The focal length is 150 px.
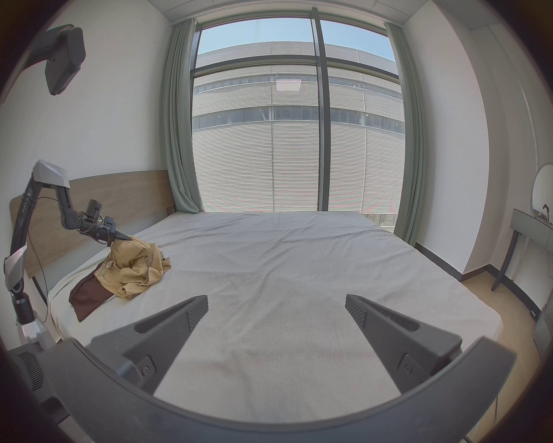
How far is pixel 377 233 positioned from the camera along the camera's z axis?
2.912ft

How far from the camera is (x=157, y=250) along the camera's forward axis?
55.1 centimetres

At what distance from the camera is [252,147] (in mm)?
1410

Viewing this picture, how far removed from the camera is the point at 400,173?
1311 millimetres

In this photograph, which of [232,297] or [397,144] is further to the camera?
[397,144]

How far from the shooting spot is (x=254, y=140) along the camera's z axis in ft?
4.565

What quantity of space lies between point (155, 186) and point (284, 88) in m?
1.626

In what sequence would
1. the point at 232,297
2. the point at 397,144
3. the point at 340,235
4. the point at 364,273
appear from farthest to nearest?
1. the point at 397,144
2. the point at 340,235
3. the point at 364,273
4. the point at 232,297

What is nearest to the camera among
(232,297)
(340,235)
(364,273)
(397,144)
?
(232,297)

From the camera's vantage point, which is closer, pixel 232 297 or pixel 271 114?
pixel 232 297

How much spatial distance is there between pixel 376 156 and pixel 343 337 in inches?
64.77

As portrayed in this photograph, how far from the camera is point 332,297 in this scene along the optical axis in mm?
414

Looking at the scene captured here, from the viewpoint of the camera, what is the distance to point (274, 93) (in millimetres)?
1253

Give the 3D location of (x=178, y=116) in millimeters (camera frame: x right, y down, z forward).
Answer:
(-970, -1036, 1118)

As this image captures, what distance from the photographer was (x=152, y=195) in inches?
44.95

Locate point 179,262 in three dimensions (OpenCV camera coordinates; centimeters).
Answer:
(-44.5, 18.9, 60.2)

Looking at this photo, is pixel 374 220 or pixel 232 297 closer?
pixel 232 297

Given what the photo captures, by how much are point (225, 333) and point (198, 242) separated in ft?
1.993

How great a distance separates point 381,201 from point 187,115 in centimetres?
221.0

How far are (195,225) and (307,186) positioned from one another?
3.690 ft

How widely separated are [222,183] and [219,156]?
0.282 m

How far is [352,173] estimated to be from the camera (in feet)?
4.495

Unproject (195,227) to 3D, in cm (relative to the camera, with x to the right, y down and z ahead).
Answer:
(-60.1, 4.4, 102.4)
